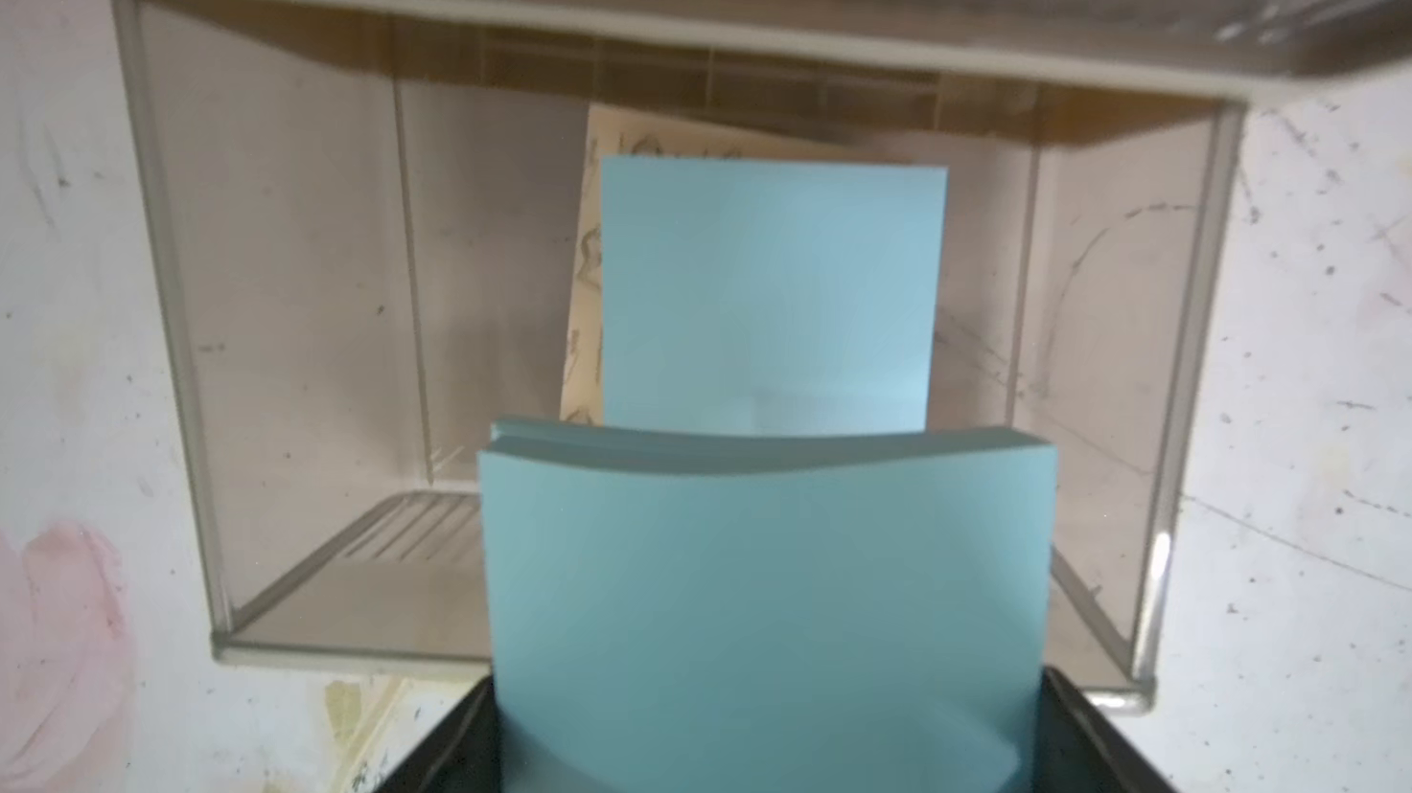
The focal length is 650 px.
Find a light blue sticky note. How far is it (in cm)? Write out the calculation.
Pixel: (772, 272)
Edges: (603, 292), (935, 304)
Size in pixels = sqrt((935 - 603)**2 + (304 - 292)**2) = 332 px
Actual size ~ 7.4 cm
Distance from the camera = focal length * actual size / size in pixels = 650 * 7.4 / 332 = 14.5 cm
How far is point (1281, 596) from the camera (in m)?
0.194
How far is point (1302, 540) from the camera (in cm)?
19.1
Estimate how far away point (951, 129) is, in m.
0.176
